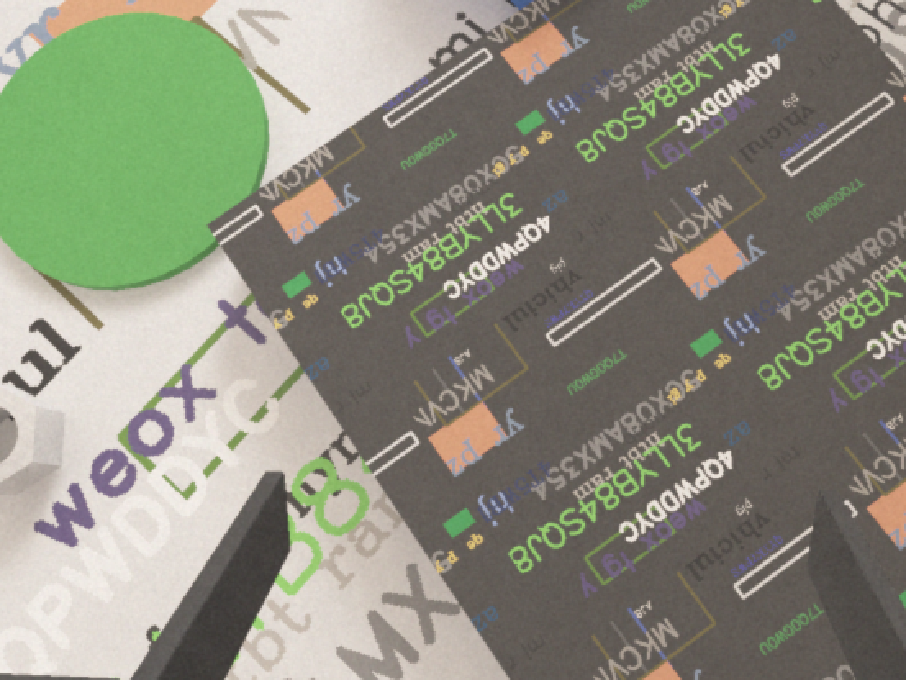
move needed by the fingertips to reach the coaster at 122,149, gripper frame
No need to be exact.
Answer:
13cm to the left, 4cm up and 14cm forward
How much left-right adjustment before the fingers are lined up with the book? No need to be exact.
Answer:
4cm to the right
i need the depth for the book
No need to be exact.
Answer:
About 22cm
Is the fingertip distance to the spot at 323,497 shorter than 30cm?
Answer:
Yes
